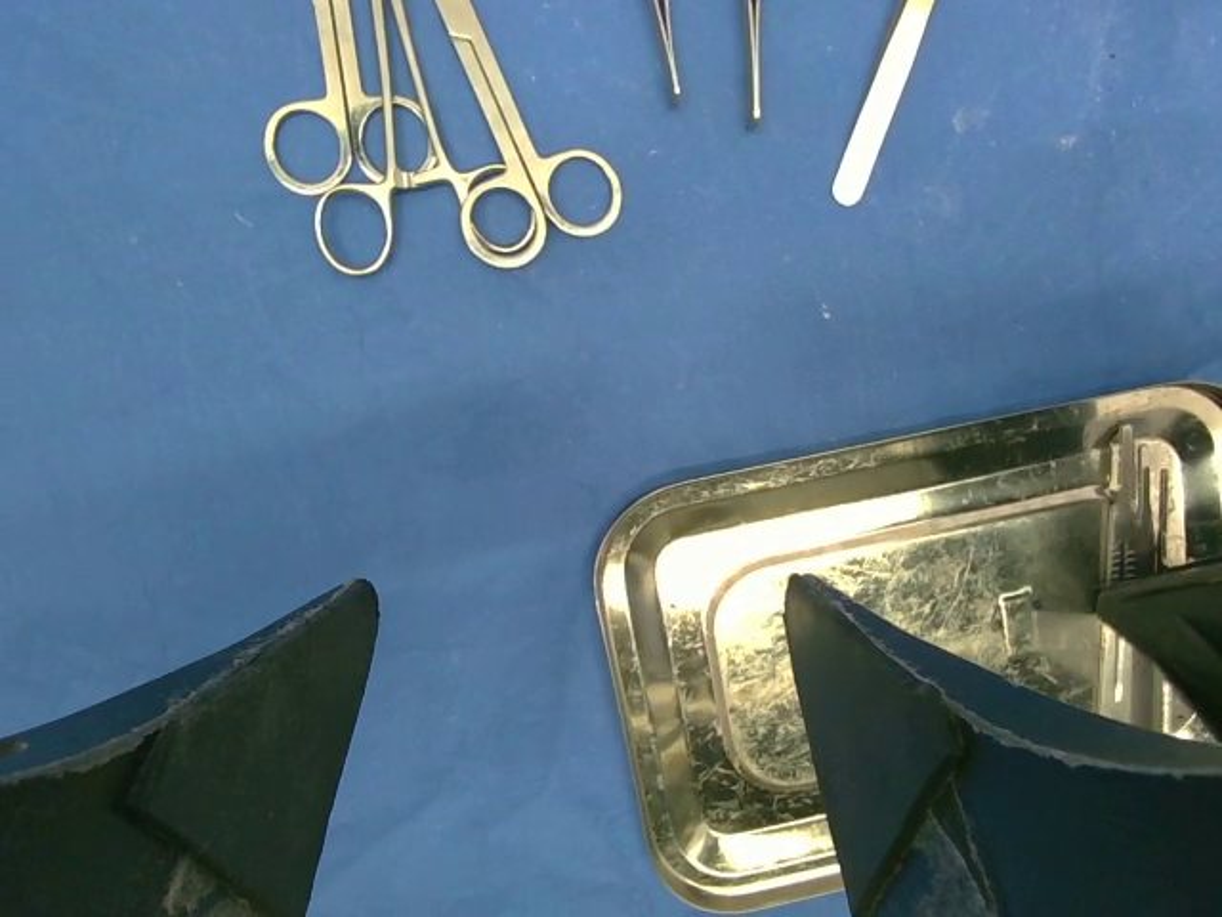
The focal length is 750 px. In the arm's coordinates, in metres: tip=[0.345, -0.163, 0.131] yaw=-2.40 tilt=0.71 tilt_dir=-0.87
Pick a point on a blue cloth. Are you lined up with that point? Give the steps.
Blue cloth: at (235, 419)
Spot straight below the gripper: (583, 494)
Offset right in the image ≈ -0.115 m
Offset up in the image ≈ 0.025 m
Image right, in the arm's axes = (cos(yaw), sin(yaw)) = (cos(-2.40), sin(-2.40)) = (-0.737, -0.675)
Image up, in the arm's axes = (-sin(yaw), cos(yaw)) = (0.675, -0.737)
Move = offset right * image right + offset up * image up = -0.115 * (-0.737, -0.675) + 0.025 * (0.675, -0.737) = (0.102, 0.059) m
Target = tip + move = (0.345, -0.163) + (0.102, 0.059) = (0.447, -0.104) m
Distance to move = sqrt(0.102^2 + 0.059^2) = 0.118 m
Lined up (within 0.02 m)? 0.118 >= 0.02, so no
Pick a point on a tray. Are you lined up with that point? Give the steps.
Tray: at (965, 530)
Spot straight below the gripper: (583, 494)
Offset right in the image ≈ 0.138 m
Offset up in the image ≈ -0.014 m
Image right, in the arm's axes = (cos(yaw), sin(yaw)) = (cos(-2.40), sin(-2.40)) = (-0.737, -0.675)
Image up, in the arm's axes = (-sin(yaw), cos(yaw)) = (0.675, -0.737)
Move = offset right * image right + offset up * image up = 0.138 * (-0.737, -0.675) + (-0.014) * (0.675, -0.737) = (-0.111, -0.083) m
Target = tip + move = (0.345, -0.163) + (-0.111, -0.083) = (0.234, -0.246) m
Distance to move = sqrt((-0.111)^2 + (-0.083)^2) = 0.139 m
Lined up (within 0.02 m)? 0.139 >= 0.02, so no
